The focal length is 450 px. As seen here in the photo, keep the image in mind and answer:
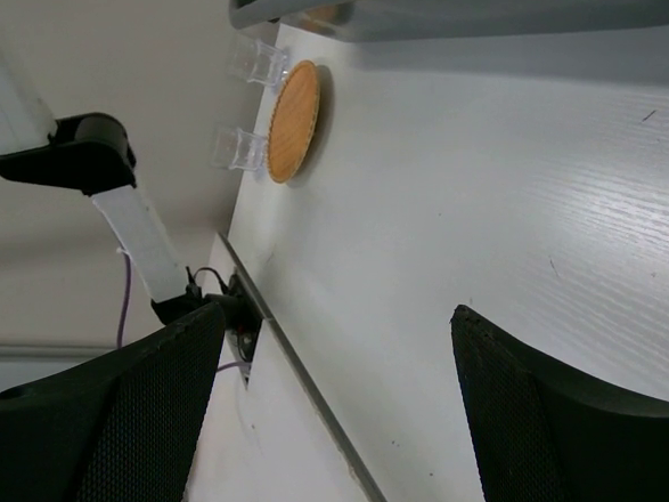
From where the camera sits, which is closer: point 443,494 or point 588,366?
point 588,366

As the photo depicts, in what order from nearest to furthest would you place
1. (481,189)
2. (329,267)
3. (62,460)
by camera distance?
1. (62,460)
2. (481,189)
3. (329,267)

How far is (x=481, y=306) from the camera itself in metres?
0.320

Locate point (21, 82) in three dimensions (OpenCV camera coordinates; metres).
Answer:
(-0.311, -0.167, 0.455)

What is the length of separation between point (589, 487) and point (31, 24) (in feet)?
3.154

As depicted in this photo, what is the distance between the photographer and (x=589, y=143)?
26.3 centimetres

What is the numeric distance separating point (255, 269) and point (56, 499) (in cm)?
70.6

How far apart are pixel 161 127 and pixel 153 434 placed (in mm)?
882

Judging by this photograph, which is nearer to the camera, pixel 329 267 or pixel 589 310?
pixel 589 310

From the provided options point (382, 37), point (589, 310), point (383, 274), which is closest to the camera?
point (589, 310)

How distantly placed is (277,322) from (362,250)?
238mm

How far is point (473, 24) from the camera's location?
1.045 feet

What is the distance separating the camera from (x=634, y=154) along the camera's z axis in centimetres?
23.8

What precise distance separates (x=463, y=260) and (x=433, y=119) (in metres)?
0.139

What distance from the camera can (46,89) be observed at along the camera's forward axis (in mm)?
792

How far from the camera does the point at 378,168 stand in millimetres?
469

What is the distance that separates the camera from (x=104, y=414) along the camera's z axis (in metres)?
0.081

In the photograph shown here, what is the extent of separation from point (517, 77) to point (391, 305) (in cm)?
21.7

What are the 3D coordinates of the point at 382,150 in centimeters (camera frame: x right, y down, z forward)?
(5.1, -10.6, 46.9)

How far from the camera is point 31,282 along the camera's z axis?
884mm

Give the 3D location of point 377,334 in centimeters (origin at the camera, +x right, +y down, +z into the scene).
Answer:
(4.2, 8.0, 42.8)

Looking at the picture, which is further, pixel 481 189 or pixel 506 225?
pixel 481 189

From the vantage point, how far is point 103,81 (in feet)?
2.687
